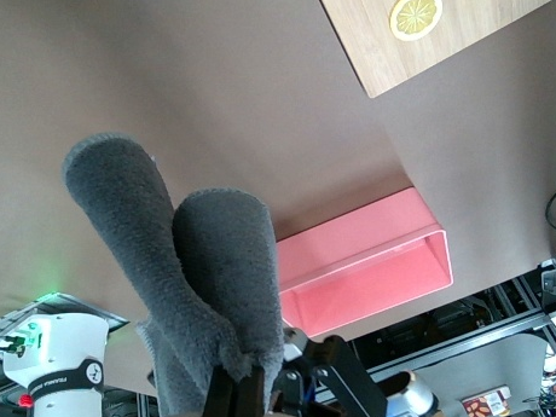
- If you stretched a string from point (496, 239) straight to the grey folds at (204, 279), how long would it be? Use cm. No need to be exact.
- ~104 cm.
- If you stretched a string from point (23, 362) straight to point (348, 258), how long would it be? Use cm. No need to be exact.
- ~60 cm.
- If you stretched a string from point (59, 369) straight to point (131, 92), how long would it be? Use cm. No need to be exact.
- ~53 cm.
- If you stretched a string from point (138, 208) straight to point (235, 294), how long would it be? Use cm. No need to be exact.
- ~6 cm.
